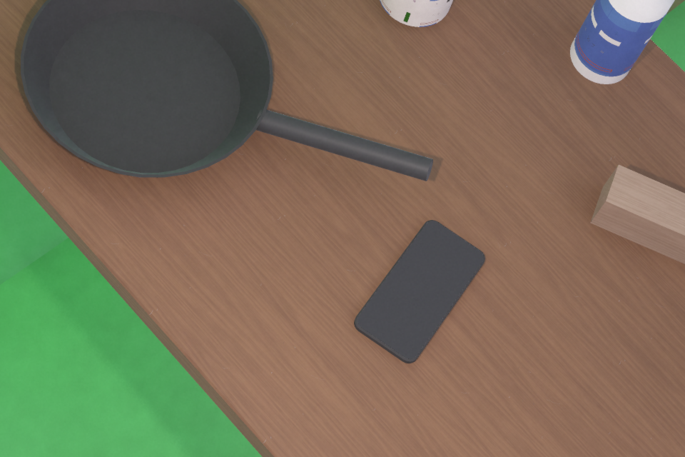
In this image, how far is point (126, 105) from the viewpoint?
149.3 cm

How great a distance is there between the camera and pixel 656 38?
2.821 m

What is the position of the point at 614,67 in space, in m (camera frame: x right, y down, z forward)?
(0.280, -0.166, 1.583)

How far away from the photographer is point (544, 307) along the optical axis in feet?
4.860

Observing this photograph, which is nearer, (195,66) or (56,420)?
(195,66)

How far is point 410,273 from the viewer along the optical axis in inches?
57.56

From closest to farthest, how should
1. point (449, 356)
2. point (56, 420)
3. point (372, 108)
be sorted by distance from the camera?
1. point (449, 356)
2. point (372, 108)
3. point (56, 420)

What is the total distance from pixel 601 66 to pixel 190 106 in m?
0.426

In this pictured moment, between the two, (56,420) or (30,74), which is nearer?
(30,74)

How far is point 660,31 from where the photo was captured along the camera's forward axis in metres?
2.829

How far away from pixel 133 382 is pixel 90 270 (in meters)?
0.198

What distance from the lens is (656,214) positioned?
1.495 meters

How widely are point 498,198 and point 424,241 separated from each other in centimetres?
9.8

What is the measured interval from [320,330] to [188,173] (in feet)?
0.622

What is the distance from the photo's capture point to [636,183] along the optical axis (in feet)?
4.944

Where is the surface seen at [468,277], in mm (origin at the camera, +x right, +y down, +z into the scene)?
(120, 47, 1472)

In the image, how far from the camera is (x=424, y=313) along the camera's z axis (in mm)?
1446
